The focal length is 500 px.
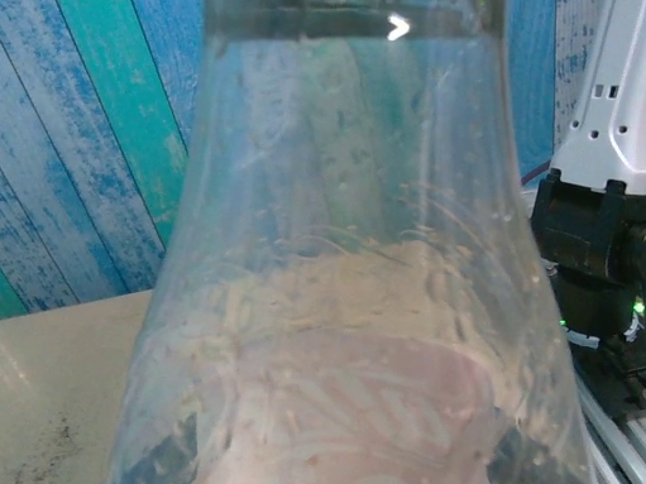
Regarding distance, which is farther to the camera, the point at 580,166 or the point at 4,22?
the point at 4,22

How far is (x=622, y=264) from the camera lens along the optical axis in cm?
35.0

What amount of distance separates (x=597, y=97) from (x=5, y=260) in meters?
0.768

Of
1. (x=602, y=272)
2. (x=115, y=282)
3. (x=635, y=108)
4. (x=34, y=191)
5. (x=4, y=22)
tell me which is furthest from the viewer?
(x=115, y=282)

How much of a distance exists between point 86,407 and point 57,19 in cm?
43.4

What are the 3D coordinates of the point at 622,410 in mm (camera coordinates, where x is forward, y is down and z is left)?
(353, 126, -224)

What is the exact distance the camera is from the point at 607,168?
0.342 m

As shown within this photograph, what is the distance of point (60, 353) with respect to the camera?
588mm

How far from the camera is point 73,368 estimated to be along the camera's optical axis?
1.827ft

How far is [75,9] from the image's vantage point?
1.892 feet

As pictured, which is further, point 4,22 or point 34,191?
point 34,191

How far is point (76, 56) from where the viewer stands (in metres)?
0.600

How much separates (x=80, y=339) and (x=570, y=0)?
722 mm

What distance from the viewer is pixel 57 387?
20.96 inches

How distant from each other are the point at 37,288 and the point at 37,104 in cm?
28.1

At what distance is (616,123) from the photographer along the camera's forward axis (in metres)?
0.335

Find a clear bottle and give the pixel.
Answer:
[352,314]

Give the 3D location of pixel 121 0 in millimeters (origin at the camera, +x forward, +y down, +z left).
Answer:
(574, -272, 227)
